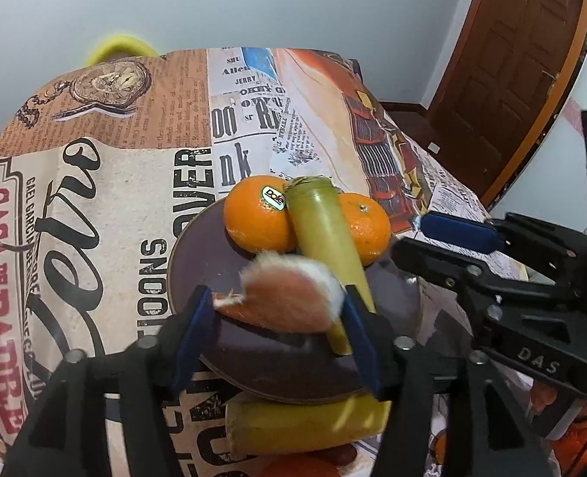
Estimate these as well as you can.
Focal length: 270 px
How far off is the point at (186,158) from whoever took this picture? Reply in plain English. Estimated at 26.3 cm.
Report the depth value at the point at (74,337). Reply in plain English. It's 13.1 cm away.
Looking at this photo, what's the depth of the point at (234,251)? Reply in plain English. I'd say 20.9 cm.
